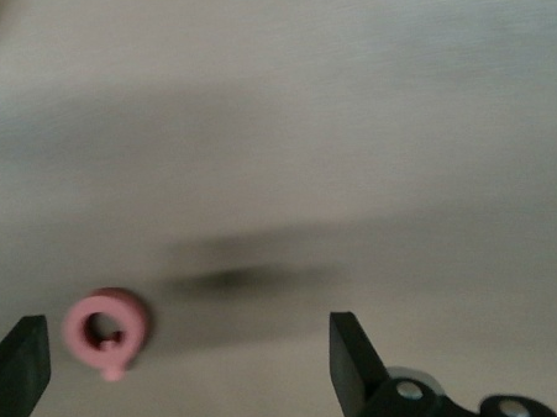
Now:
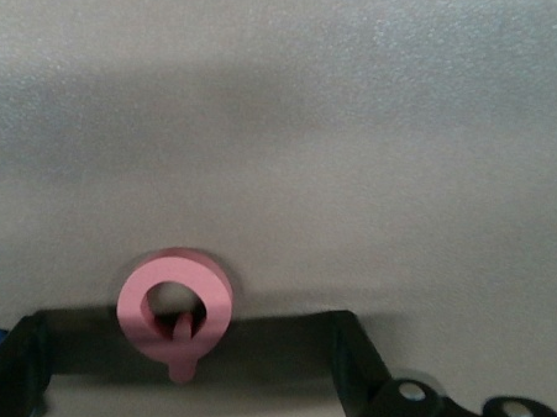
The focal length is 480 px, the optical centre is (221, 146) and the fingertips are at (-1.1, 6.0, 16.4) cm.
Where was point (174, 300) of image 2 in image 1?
[106, 324]
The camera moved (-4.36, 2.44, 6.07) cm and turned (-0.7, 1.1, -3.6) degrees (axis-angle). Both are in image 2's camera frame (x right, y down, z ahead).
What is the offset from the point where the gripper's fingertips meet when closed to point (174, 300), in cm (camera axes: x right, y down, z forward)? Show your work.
Same point in image 1: (106, 324)
Lens distortion: small
Without the rotation = (106, 324) rotated by (0.7, -1.1, 3.6) degrees = (86, 310)
Shift in x = 86 - 174 = -88 px
Pixels from centre = 86 - 221 = -135 px
Depth = (focal length * move right - pixels from centre * move ahead) / shift = (480 * (-4.36) - (-135) * 6.07) / (-88) = (-2092.8 - (-819.45)) / (-88) = -1273.35 / (-88) = 14.5 cm
Right of the camera = (x - centre x) * depth / focal length = (174 - 221) * 14.5 / 480 = -1.4 cm
Down from the camera = (y - centre y) * depth / focal length = (300 - 146) * 14.5 / 480 = 4.7 cm
Offset = (right, down, depth) - fingertips = (-1.4, 4.7, 14.5) - (-1.1, 6.0, 16.4) = (-0.3, -1.3, -1.9) cm
If I closed now, would that point be between the fingertips? maybe
